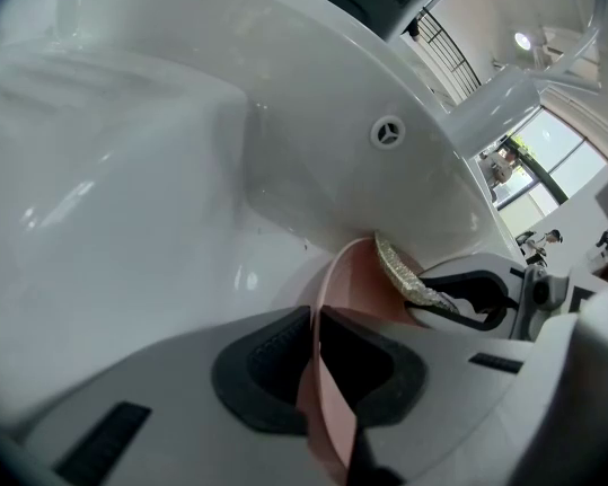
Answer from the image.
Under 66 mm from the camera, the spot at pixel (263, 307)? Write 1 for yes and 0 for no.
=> 0
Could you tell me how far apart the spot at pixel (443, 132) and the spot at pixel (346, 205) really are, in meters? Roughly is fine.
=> 0.11 m
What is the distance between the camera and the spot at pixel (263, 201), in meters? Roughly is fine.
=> 0.14 m
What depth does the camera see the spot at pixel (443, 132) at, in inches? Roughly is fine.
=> 4 in
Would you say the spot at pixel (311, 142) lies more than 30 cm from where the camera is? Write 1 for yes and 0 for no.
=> 0
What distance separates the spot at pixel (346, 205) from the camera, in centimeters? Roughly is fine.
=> 15 cm
